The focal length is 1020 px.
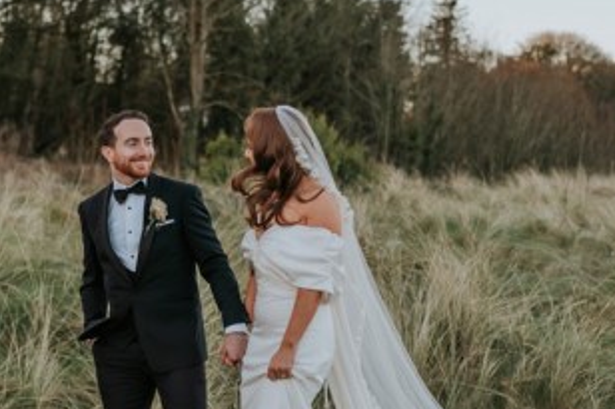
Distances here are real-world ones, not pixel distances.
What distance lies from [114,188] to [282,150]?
0.65 metres

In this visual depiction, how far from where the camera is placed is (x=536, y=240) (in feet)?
29.6

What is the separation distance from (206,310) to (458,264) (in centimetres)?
179

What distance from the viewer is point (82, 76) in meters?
29.2

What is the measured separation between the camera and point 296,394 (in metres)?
3.63

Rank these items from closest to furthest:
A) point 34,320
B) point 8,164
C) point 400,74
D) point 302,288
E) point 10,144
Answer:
point 302,288, point 34,320, point 8,164, point 10,144, point 400,74

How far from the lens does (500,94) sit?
90.6 ft

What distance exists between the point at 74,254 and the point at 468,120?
822 inches

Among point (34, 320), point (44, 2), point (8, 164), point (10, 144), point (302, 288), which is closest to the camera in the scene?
point (302, 288)

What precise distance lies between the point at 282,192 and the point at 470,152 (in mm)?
23584

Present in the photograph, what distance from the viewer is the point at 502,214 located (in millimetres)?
9741

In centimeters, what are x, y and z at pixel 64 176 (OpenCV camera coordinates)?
(-294, -34, 1217)

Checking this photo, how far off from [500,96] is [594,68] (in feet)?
93.0

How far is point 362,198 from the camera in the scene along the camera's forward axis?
984cm

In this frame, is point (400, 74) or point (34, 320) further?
point (400, 74)

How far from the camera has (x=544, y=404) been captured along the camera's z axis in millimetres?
6081

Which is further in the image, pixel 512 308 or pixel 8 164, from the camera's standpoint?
pixel 8 164

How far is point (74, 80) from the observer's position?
29504 millimetres

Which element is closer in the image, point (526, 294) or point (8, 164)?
point (526, 294)

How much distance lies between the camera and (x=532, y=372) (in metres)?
6.15

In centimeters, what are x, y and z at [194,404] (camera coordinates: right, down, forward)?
(-41, 73, 368)

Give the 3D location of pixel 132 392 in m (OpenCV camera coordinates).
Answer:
(-0.66, 0.71, 3.78)

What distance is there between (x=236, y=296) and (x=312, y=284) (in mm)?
288
